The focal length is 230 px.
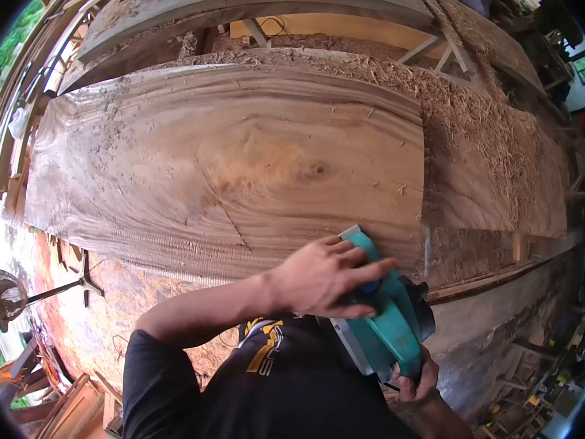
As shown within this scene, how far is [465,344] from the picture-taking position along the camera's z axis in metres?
1.378

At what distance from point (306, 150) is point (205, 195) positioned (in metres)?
0.193

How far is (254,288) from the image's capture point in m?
0.263

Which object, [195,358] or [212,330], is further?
[195,358]

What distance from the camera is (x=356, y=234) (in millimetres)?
357

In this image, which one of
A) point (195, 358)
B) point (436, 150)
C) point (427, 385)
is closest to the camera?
point (427, 385)

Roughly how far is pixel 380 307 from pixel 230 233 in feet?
0.869

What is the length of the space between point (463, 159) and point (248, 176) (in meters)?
0.519

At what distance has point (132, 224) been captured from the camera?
0.367 m

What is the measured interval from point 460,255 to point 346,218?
1.574 metres

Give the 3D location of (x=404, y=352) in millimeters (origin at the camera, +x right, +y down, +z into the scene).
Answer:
(136, 161, 212)

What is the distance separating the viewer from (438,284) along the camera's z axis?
1.357 meters

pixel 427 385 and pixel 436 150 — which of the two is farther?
pixel 436 150

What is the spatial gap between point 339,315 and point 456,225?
399 mm

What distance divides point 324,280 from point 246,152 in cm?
25.2

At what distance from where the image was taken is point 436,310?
1304 mm

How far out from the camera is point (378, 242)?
14.98 inches

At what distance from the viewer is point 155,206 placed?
36.8 centimetres

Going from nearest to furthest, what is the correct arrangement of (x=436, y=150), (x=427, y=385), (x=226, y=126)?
(x=427, y=385)
(x=226, y=126)
(x=436, y=150)

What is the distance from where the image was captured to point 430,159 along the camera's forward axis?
0.432 metres

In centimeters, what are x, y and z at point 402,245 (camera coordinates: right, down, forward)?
(20.3, 4.8, 38.1)

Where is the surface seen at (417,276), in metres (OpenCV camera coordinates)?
(0.846, 0.382, 1.317)
